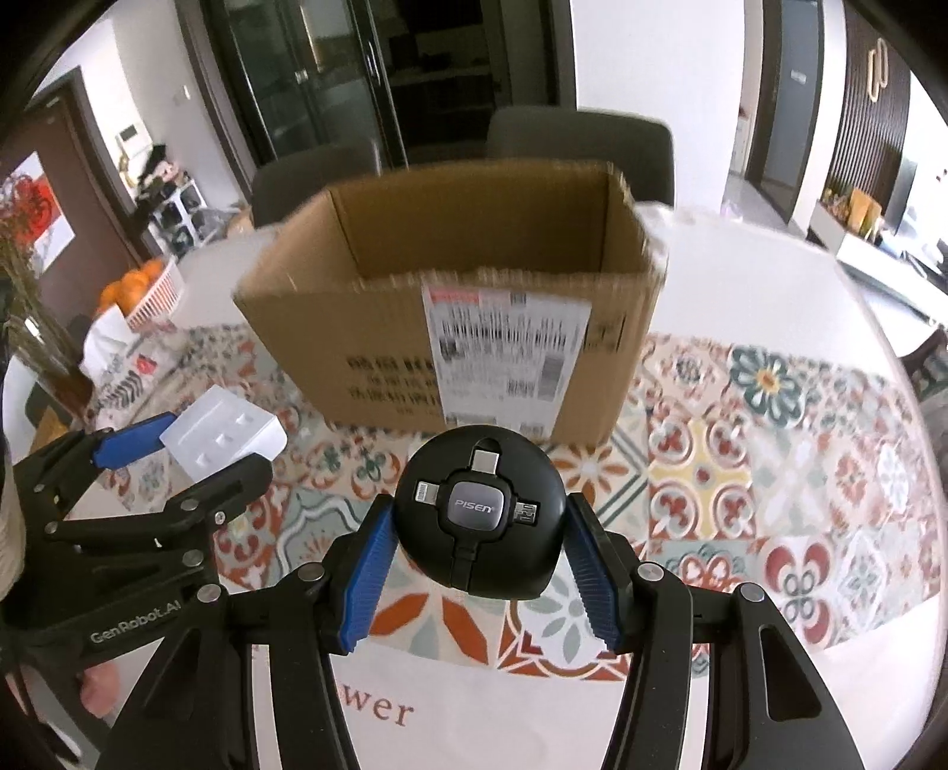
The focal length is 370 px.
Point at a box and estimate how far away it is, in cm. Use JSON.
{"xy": [333, 303], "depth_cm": 17.0}
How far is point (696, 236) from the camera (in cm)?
40.9
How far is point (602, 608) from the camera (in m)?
0.07
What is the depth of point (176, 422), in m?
0.15
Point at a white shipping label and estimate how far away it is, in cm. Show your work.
Location: (505, 351)
Edge pixels: (432, 351), (571, 371)
Apparent span = √((571 - 432)² + (371 - 351)²) = 140 px
True span ≈ 7.5 cm
Depth = focal length × true span / apparent span = 370 × 7.5 / 140 = 19.8 cm
